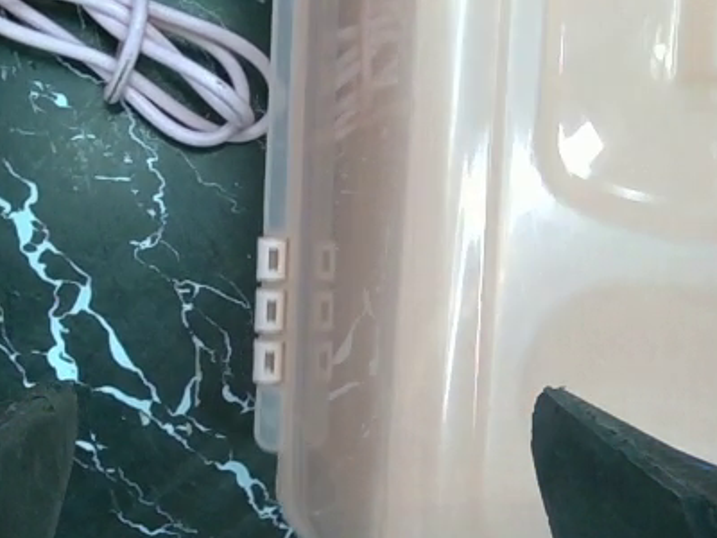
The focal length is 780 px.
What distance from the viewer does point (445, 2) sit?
0.650 feet

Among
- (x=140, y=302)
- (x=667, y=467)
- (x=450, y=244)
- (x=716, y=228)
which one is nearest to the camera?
(x=667, y=467)

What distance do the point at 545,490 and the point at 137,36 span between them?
0.28 metres

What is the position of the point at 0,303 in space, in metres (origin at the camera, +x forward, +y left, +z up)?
(0.372, 0.177, -0.017)

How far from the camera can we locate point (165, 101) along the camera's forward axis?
36.8 cm

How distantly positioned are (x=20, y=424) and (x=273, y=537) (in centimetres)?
31.9

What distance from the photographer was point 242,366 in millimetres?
407

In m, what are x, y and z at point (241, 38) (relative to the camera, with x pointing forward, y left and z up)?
(0.372, 0.056, 0.109)

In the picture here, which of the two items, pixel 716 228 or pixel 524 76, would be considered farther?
pixel 716 228

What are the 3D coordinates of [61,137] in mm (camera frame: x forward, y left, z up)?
(378, 147, 65)

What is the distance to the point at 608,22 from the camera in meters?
0.22

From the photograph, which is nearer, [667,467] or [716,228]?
[667,467]

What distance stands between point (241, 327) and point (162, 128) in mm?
109

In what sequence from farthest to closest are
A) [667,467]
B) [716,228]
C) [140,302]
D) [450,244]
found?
[140,302] → [716,228] → [450,244] → [667,467]

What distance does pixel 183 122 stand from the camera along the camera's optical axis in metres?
0.37

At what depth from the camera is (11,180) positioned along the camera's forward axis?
0.37 m

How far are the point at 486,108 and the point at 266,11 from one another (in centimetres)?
23.4

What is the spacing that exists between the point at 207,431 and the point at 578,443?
0.31 metres

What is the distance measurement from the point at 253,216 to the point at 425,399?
0.750ft

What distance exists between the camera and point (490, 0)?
20.2cm

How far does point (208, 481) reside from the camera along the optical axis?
1.326 feet

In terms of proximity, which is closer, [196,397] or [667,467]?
[667,467]

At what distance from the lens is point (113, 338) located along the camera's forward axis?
388 mm
